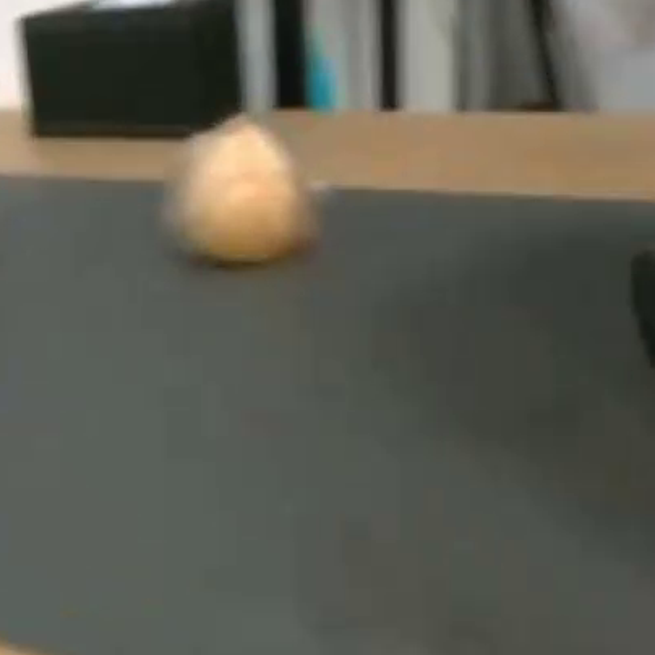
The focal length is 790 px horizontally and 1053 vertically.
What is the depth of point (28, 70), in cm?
83.0
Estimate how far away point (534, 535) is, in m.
0.277
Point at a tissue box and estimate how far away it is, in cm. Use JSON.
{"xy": [153, 70], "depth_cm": 77.5}
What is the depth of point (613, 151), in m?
0.621
